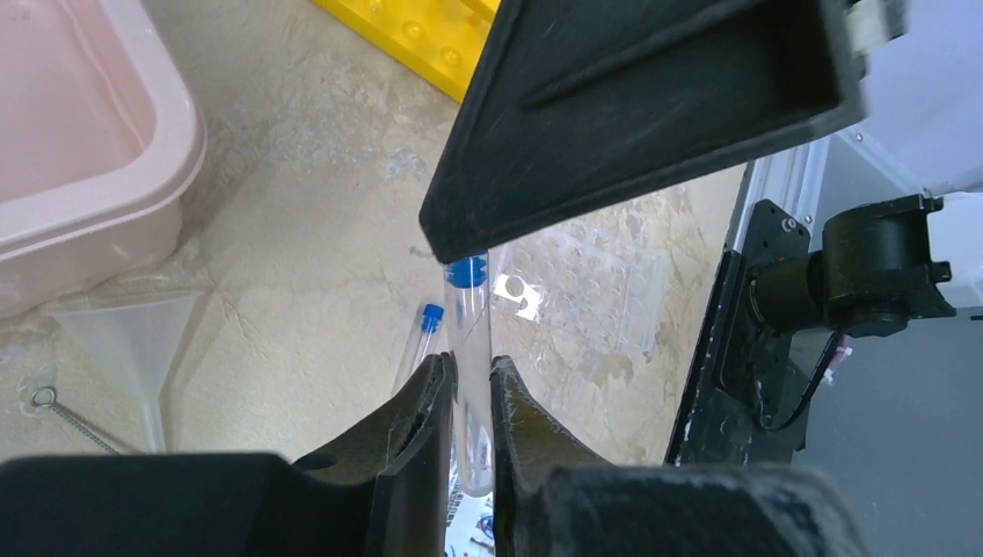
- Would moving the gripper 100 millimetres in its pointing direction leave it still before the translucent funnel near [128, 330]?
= no
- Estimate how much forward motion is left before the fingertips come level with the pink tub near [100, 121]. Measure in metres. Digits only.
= 0.170
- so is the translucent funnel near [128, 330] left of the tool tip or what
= yes
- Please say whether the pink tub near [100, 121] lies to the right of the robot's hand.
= no
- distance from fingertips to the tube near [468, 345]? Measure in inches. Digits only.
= 0.4
